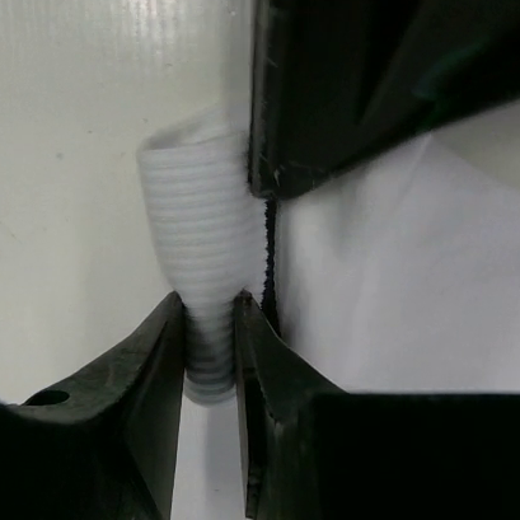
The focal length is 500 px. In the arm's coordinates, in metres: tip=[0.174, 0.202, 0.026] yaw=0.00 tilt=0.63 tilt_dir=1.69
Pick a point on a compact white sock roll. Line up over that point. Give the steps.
Compact white sock roll: at (207, 220)
Spot straight below the gripper: (209, 304)
Gap right in the picture ≈ 0.002 m
Gap up in the picture ≈ 0.028 m
Picture right, in the arm's axes = (cos(yaw), sin(yaw)) = (cos(0.00), sin(0.00)) = (1.000, 0.000)
Picture up, in the arm's axes = (-sin(yaw), cos(yaw)) = (0.000, 1.000)
Move = gap right · picture right + gap up · picture up = 0.002 · (1.000, 0.000) + 0.028 · (0.000, 1.000) = (0.002, 0.028) m
Goal = tip + move = (0.174, 0.202) + (0.002, 0.028) = (0.176, 0.230) m
Distance to move = √(0.002² + 0.028²) = 0.028 m
Lined up already (within 0.02 m)? 0.028 ≥ 0.02, so no
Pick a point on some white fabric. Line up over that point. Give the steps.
White fabric: at (427, 277)
Spot straight below the gripper: (209, 304)
Gap right in the picture ≈ 0.068 m
Gap up in the picture ≈ 0.003 m
Picture right, in the arm's axes = (cos(yaw), sin(yaw)) = (cos(0.00), sin(0.00)) = (1.000, 0.000)
Picture up, in the arm's axes = (-sin(yaw), cos(yaw)) = (0.000, 1.000)
Move = gap right · picture right + gap up · picture up = 0.068 · (1.000, 0.000) + 0.003 · (0.000, 1.000) = (0.068, 0.003) m
Goal = tip + move = (0.174, 0.202) + (0.068, 0.003) = (0.242, 0.205) m
Distance to move = √(0.068² + 0.003²) = 0.068 m
Lined up already (within 0.02 m)? 0.068 ≥ 0.02, so no
